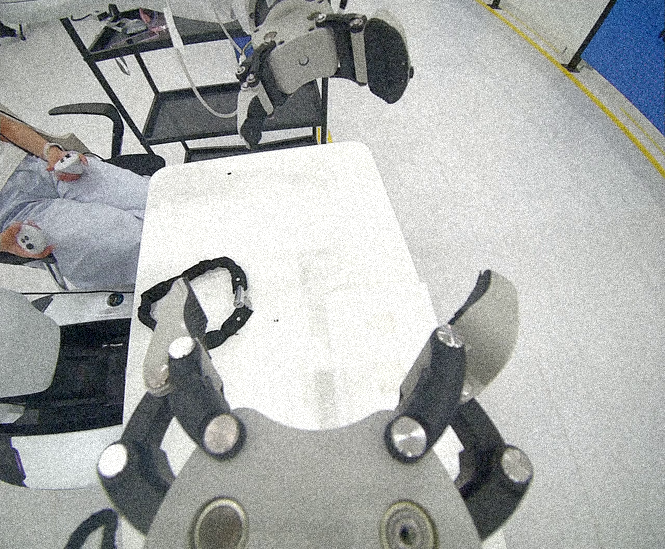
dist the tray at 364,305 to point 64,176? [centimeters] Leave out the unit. 87.7
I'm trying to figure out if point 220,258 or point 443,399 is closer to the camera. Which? point 443,399
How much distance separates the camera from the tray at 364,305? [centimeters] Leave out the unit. 46.6
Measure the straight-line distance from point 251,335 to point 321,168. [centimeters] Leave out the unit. 44.2
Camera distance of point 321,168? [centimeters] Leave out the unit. 64.6
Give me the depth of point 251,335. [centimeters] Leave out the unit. 47.9
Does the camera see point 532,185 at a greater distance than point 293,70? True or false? true
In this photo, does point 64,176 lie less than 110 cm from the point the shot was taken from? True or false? true
